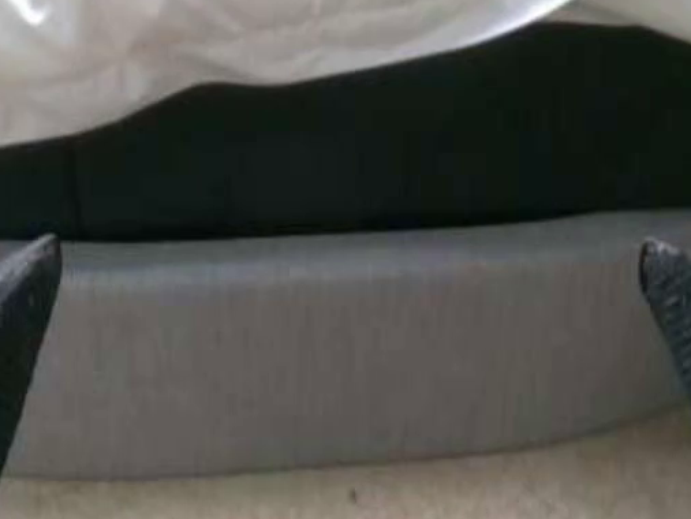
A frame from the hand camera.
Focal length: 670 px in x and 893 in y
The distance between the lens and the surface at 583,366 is 20.8 inches.
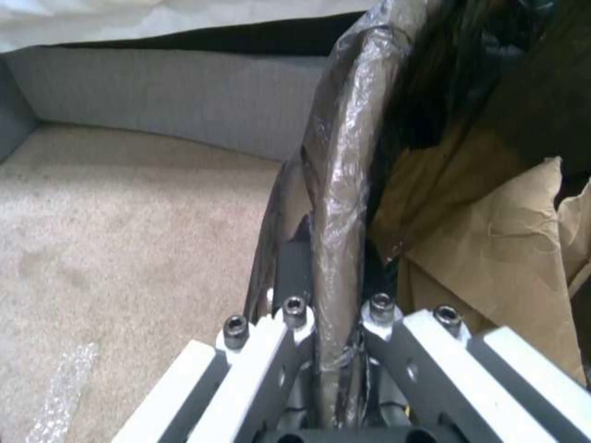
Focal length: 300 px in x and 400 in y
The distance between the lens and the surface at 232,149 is 25.9 inches.
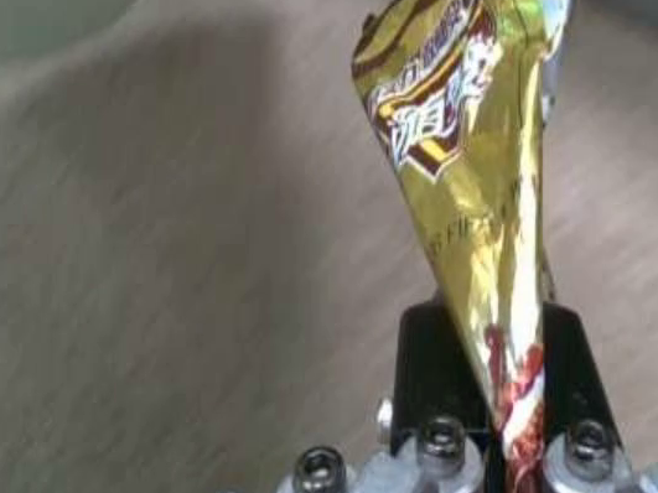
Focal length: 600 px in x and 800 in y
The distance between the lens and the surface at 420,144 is 4.5 inches.
